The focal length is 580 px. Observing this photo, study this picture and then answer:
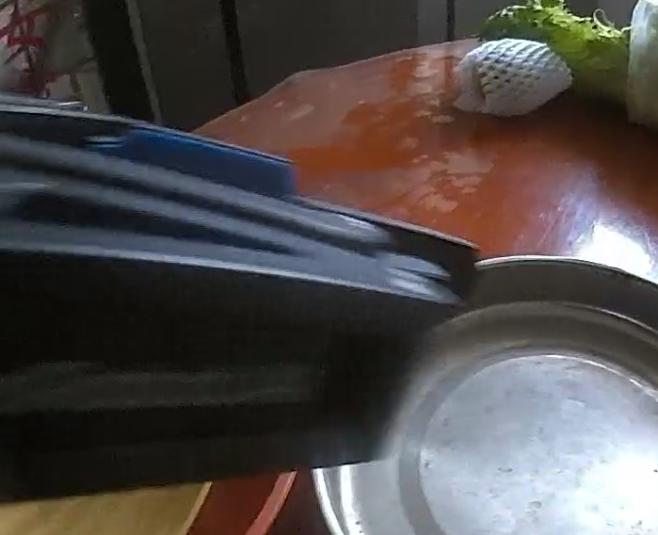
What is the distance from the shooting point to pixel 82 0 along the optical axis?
1.40 metres

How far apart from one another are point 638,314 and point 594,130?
207mm

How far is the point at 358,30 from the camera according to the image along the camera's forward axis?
3.004 feet

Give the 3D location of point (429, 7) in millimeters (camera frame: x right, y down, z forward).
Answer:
(129, -409, 830)

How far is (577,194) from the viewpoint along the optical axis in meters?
0.28

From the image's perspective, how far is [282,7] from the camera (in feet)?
3.33

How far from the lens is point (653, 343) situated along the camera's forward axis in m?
0.17

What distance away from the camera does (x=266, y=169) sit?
15.8 cm

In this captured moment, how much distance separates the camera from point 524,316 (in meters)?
0.19

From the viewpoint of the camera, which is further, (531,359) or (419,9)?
(419,9)

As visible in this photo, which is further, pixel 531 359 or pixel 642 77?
pixel 642 77

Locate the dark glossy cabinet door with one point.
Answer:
(15, 15)

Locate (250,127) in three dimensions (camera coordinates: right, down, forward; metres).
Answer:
(-0.056, -0.098, 0.395)

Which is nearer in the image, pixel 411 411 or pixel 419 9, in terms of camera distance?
pixel 411 411

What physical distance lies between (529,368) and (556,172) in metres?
0.16

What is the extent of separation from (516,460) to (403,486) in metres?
0.03

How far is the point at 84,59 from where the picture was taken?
4.945 ft

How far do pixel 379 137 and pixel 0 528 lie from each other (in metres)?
0.29
